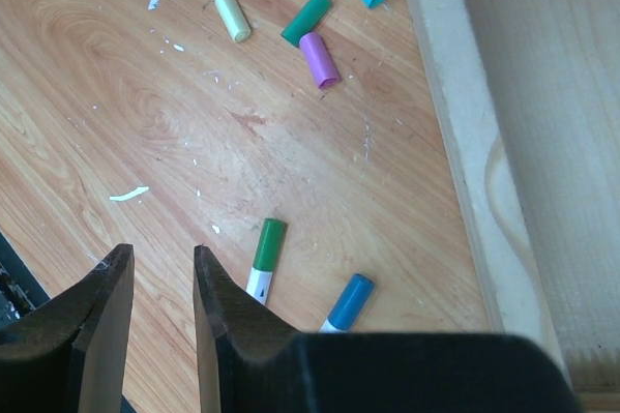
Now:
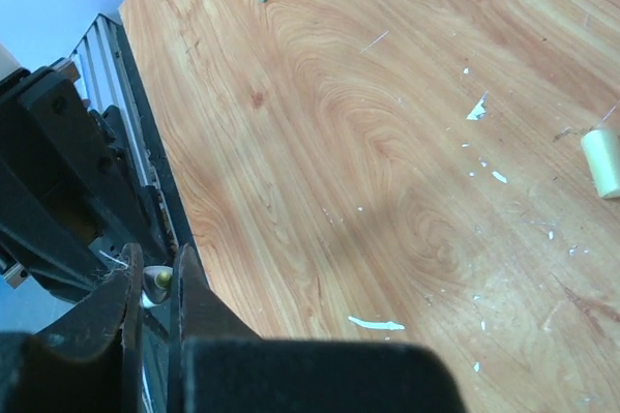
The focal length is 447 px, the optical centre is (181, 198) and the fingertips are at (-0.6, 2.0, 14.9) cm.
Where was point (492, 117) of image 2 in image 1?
[163, 3]
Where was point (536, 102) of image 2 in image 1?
out of view
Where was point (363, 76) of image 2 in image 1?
out of view
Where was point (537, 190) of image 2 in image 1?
[202, 50]
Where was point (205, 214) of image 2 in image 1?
out of view
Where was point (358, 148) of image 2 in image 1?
[80, 57]
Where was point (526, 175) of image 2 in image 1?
[193, 41]
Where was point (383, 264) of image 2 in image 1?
[122, 145]
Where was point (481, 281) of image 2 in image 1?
[186, 129]
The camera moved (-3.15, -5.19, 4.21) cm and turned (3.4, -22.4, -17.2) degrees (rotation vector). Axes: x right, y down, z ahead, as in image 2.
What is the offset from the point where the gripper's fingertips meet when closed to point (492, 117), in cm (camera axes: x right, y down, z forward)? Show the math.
In image 1: (163, 3)
Lens distortion: small
Corrected for the turn = (163, 3) rotated by (-3.4, 22.4, 17.2) degrees = (401, 49)
Disparity in x = 401 - 492 = -91 px
Pixels from centre = 401 - 181 = 220 px
Depth = (focal length * move right - pixels from centre * move ahead) / disparity = (447 * (-3.15) - 220 * 4.21) / (-91) = (-1408.05 - 926.2) / (-91) = -2334.25 / (-91) = 25.7 cm
Right of the camera ≈ 18.1 cm
Down from the camera ≈ -4.7 cm
Offset = (right, down, depth) - fingertips = (18.1, -4.7, 25.7) - (-0.6, 2.0, 14.9) = (18.7, -6.7, 10.8) cm
Between the fingers? no
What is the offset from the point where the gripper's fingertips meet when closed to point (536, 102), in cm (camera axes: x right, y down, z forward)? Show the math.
In image 1: out of view, so can't triangulate
Depth ≈ 23.3 cm
Right of the camera ≈ 18.8 cm
Down from the camera ≈ -5.0 cm
Offset = (right, down, depth) - fingertips = (18.8, -5.0, 23.3) - (-0.6, 2.0, 14.9) = (19.4, -7.0, 8.4) cm
Between the fingers? no
